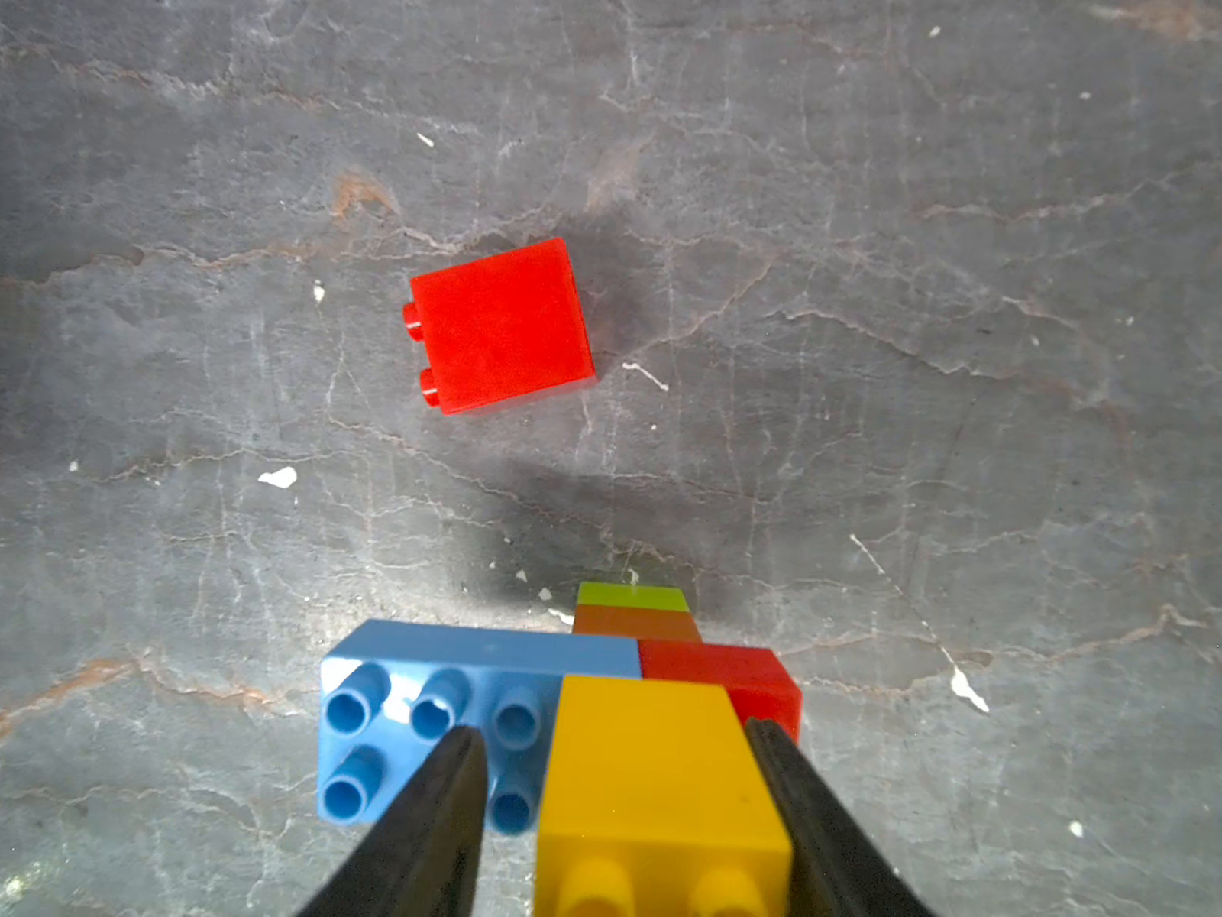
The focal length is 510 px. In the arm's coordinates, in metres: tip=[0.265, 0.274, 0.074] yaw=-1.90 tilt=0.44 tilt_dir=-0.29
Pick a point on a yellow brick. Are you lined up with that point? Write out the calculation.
Yellow brick: pixel (664, 838)
Going straight down, the gripper lands at: (615, 749)
Error right in the picture ≈ 0.007 m
Error up in the picture ≈ 0.007 m (measured parallel to the ground, though from here the point appears below the landing spot)
Picture right, in the arm's axes = (cos(yaw), sin(yaw)) = (cos(-1.90), sin(-1.90)) = (-0.323, -0.946)
Picture up, in the arm's axes = (-sin(yaw), cos(yaw)) = (0.946, -0.323)
Move = error right × picture right + error up × picture up = 0.007 × (-0.323, -0.946) + 0.007 × (0.946, -0.323) = (0.004, -0.009) m
New position = tip + move = (0.265, 0.274) + (0.004, -0.009) = (0.269, 0.265) m
Distance to move = √(0.004² + (-0.009)²) = 0.010 m
Lined up (within 0.02 m)? 0.010 < 0.02, so yes
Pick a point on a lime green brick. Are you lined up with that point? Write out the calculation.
Lime green brick: pixel (599, 594)
Going straight down, the gripper lands at: (615, 749)
Error right in the picture ≈ -0.006 m
Error up in the picture ≈ 0.012 m
Picture right, in the arm's axes = (cos(yaw), sin(yaw)) = (cos(-1.90), sin(-1.90)) = (-0.323, -0.946)
Picture up, in the arm's axes = (-sin(yaw), cos(yaw)) = (0.946, -0.323)
Move = error right × picture right + error up × picture up = -0.006 × (-0.323, -0.946) + 0.012 × (0.946, -0.323) = (0.013, 0.002) m
New position = tip + move = (0.265, 0.274) + (0.013, 0.002) = (0.278, 0.276) m
Distance to move = √(0.013² + 0.002²) = 0.013 m
Lined up (within 0.02 m)? 0.013 < 0.02, so yes
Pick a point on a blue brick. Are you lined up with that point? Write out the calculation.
Blue brick: pixel (410, 679)
Going straight down, the gripper lands at: (615, 749)
Error right in the picture ≈ -0.041 m
Error up in the picture ≈ 0.009 m
Picture right, in the arm's axes = (cos(yaw), sin(yaw)) = (cos(-1.90), sin(-1.90)) = (-0.323, -0.946)
Picture up, in the arm's axes = (-sin(yaw), cos(yaw)) = (0.946, -0.323)
Move = error right × picture right + error up × picture up = -0.041 × (-0.323, -0.946) + 0.009 × (0.946, -0.323) = (0.022, 0.036) m
New position = tip + move = (0.265, 0.274) + (0.022, 0.036) = (0.287, 0.310) m
Distance to move = √(0.022² + 0.036²) = 0.042 m
Lined up (within 0.02 m)? 0.042 ≥ 0.02, so no
